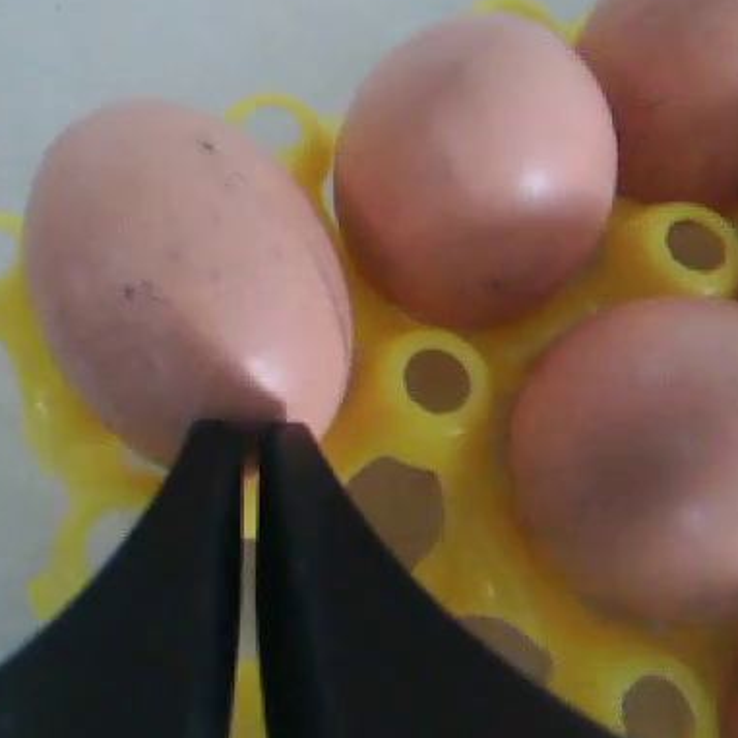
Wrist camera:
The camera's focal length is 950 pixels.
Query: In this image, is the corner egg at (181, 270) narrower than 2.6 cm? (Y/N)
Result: N
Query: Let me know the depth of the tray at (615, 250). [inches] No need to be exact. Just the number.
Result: 6
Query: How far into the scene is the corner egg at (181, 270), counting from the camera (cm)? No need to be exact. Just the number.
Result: 12
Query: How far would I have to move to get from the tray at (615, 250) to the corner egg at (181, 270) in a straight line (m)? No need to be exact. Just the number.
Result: 0.07
